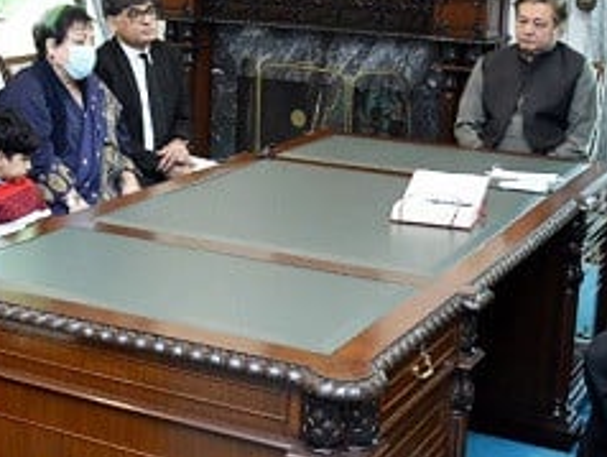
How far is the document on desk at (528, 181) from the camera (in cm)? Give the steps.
Edge pixels: (487, 174), (560, 183)
True size: about 19.4 cm
Size in pixels = sqrt((560 - 487)^2 + (183 - 174)^2) = 74 px
Focal length: about 1310 px
Depth = focal length * true size / size in pixels = 1310 * 19.4 / 74 = 343.4 cm
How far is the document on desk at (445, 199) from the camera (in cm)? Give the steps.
Edge pixels: (395, 202), (482, 211)
True size: about 20.0 cm
Size in pixels = sqrt((482 - 395)^2 + (211 - 202)^2) = 87 px
Depth = focal length * true size / size in pixels = 1310 * 20.0 / 87 = 301.1 cm
